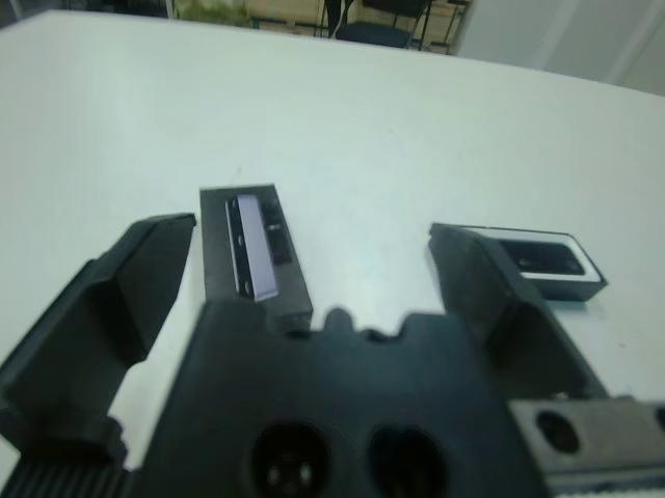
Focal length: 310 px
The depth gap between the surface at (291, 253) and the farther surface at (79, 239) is 3 cm.
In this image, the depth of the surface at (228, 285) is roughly 17 cm.
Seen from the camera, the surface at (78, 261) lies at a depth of 20 cm.
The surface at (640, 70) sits 196 cm from the camera.
